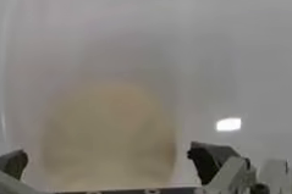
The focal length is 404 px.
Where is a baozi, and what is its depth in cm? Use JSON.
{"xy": [109, 125], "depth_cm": 24.2}
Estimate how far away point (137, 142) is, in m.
0.24
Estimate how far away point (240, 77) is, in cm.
24.7
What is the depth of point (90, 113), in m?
0.24
